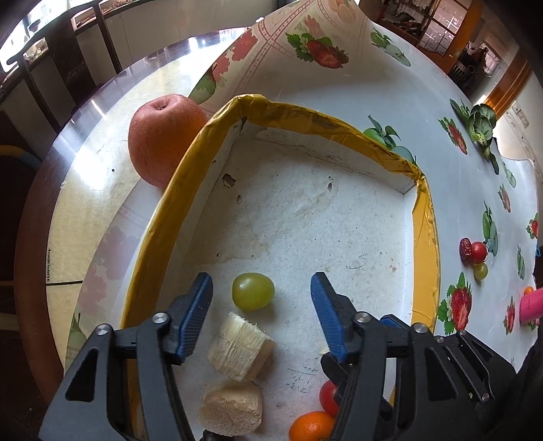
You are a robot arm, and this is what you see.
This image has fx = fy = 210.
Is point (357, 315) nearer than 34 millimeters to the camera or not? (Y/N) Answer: N
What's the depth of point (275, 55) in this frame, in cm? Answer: 18.8 centimeters
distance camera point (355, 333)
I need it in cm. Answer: 7.0 centimeters
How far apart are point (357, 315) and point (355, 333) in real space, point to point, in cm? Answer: 0.9 centimeters
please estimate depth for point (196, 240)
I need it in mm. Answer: 142 millimeters
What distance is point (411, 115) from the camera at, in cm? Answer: 19.8 centimeters
